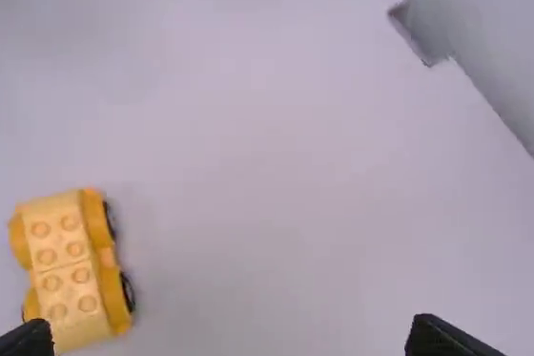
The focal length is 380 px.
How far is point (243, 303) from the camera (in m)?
0.26
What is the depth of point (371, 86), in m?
0.32
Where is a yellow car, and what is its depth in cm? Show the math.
Pixel: (62, 232)
Edges: (47, 196), (89, 342)
Apparent span = √((89 - 47)² + (342 - 196)²) = 152 px
Real span ≈ 8.9 cm
Depth = focal length · real span / apparent span = 380 · 8.9 / 152 = 22.2 cm
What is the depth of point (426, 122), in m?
0.32
